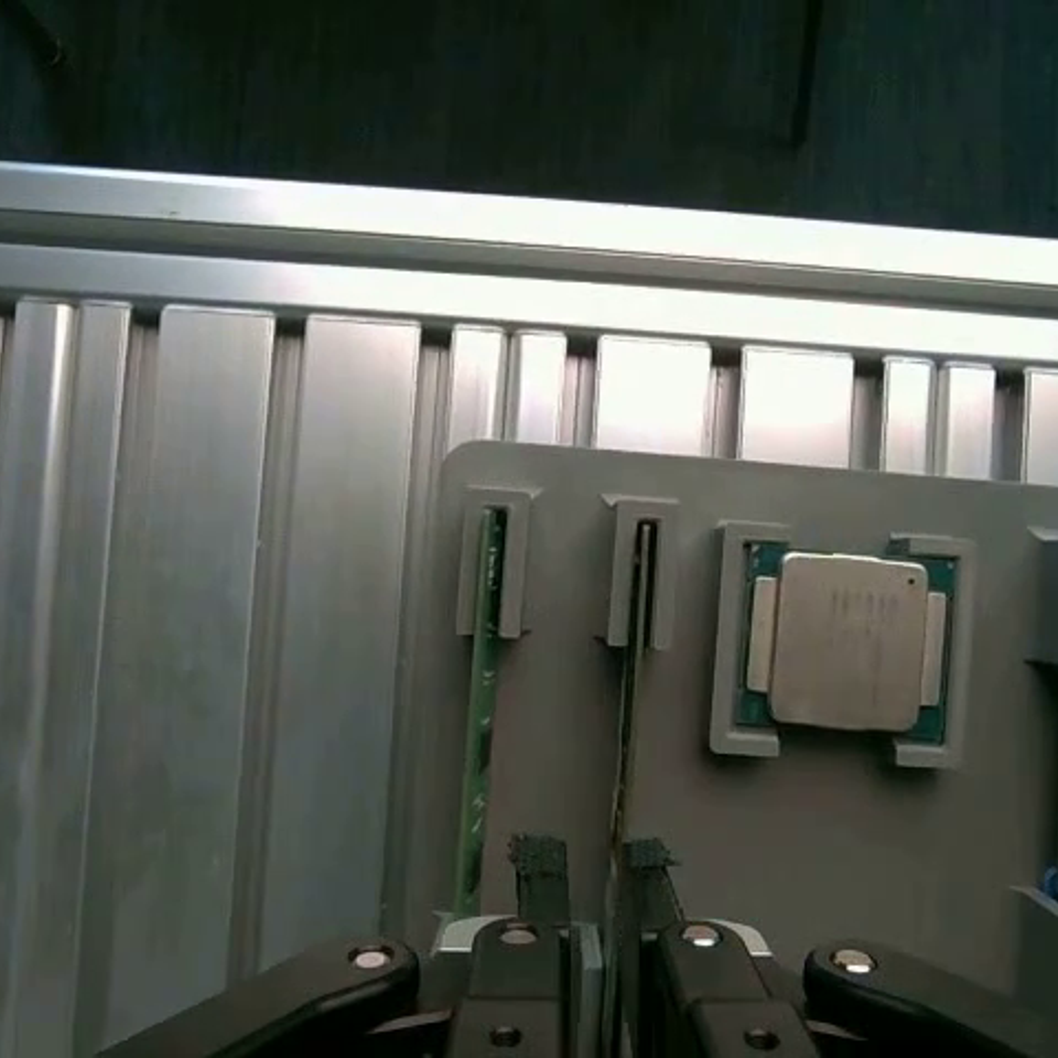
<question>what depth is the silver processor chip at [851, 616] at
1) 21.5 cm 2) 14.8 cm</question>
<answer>1</answer>
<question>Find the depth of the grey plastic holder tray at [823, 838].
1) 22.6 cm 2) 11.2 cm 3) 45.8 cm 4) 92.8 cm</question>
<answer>1</answer>
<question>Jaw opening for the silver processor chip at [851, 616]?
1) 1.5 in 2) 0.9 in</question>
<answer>1</answer>
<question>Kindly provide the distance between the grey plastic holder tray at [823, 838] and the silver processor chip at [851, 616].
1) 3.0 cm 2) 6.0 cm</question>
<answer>2</answer>
